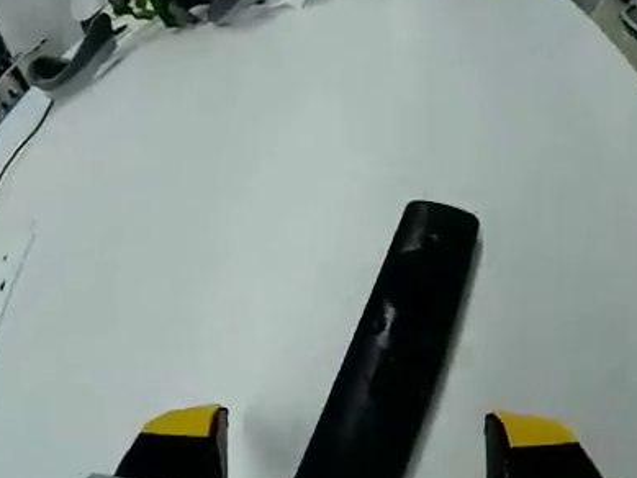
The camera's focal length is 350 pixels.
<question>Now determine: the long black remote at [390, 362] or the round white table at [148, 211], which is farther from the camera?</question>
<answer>the round white table</answer>
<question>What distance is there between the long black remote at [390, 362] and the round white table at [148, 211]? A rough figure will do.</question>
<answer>18 cm</answer>
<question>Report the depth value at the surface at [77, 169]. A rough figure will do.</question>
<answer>27 cm</answer>
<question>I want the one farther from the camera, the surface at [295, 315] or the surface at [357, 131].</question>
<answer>the surface at [357, 131]</answer>
